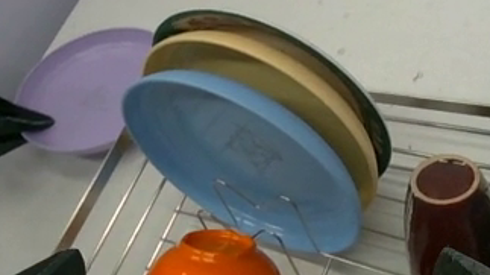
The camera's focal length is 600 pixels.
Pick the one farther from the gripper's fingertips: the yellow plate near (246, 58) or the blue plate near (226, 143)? the blue plate
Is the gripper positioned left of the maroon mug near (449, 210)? yes
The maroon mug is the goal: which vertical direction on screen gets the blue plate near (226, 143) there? down
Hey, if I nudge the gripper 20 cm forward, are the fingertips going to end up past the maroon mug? yes
